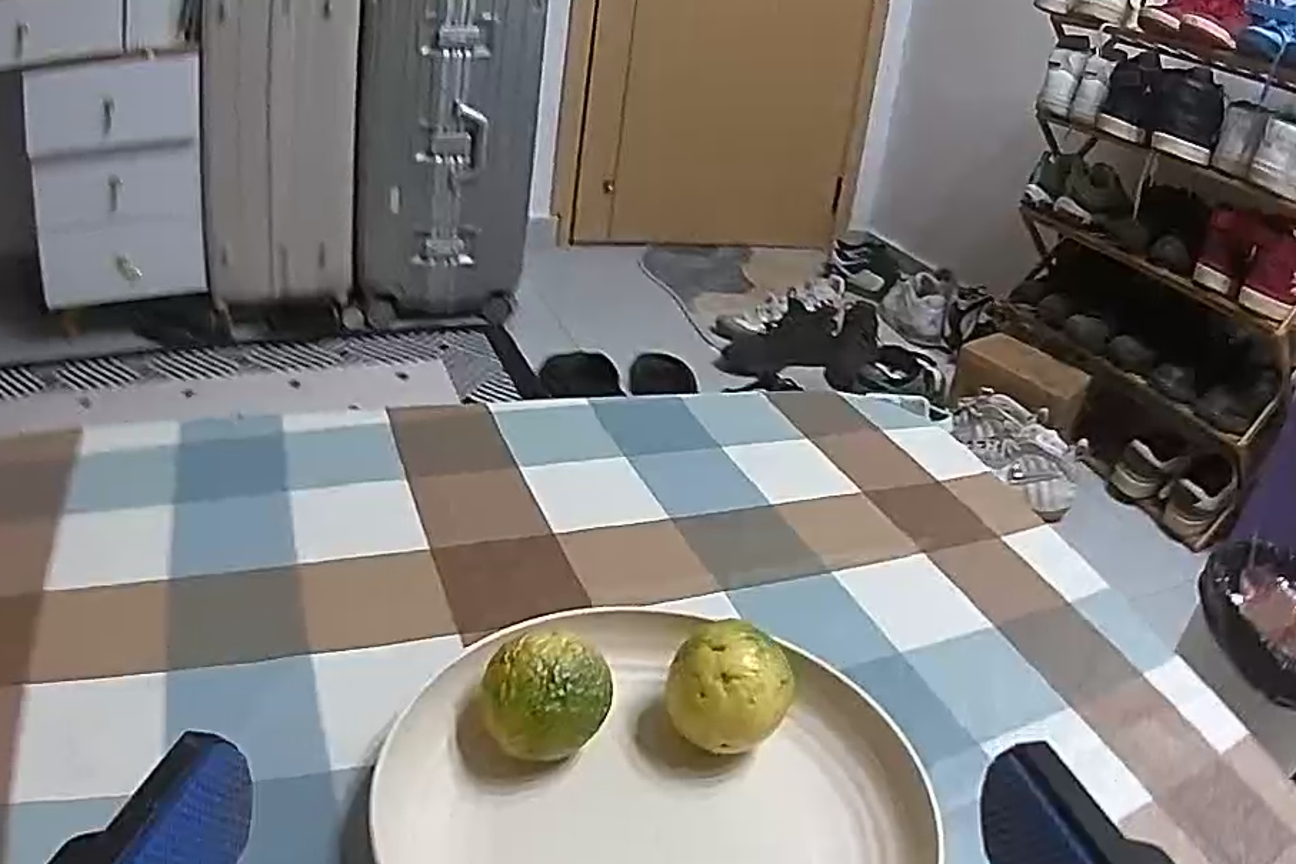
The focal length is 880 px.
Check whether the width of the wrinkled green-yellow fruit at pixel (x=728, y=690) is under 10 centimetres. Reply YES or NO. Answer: YES.
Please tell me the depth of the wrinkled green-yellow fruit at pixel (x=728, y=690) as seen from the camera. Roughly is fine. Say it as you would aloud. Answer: Thirty-one centimetres.
